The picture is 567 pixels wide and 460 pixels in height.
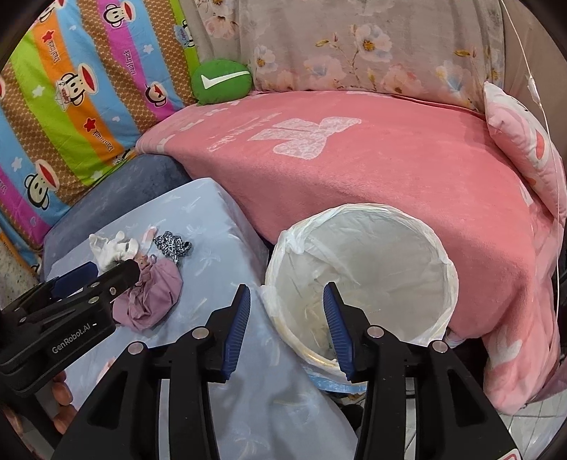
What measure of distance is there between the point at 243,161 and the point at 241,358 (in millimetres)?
399

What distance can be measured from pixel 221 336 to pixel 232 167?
47.5cm

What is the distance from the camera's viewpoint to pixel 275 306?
0.24 m

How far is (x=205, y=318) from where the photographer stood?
9.95 inches

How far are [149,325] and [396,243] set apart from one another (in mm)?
385

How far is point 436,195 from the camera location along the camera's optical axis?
0.29 m

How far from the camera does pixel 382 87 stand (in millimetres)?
714

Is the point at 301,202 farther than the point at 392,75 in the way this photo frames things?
No

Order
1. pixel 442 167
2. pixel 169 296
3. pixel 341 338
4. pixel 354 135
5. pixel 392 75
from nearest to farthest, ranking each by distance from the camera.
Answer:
pixel 341 338
pixel 169 296
pixel 442 167
pixel 354 135
pixel 392 75

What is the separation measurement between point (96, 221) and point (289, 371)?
0.77m

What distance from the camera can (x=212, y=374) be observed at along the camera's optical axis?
0.213 ft

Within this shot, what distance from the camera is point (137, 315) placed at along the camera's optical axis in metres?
0.23

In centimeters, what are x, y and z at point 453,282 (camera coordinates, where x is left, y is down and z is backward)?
(-20.7, 6.2, -20.8)

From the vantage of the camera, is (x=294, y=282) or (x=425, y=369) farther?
(x=294, y=282)

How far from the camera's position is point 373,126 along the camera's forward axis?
493 mm

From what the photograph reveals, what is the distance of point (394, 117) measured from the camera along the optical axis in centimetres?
52.7

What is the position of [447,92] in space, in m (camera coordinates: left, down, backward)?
(-0.603, -0.521, -0.532)

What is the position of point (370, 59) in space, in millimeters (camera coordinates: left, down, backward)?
(-340, -681, -638)

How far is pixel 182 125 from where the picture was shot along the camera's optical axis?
0.83 meters

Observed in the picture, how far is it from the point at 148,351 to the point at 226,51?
1.43 meters

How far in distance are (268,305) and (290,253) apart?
87 millimetres

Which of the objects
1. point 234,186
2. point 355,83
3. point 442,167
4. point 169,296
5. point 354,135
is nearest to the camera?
point 169,296

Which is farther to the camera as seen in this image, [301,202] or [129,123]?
[129,123]
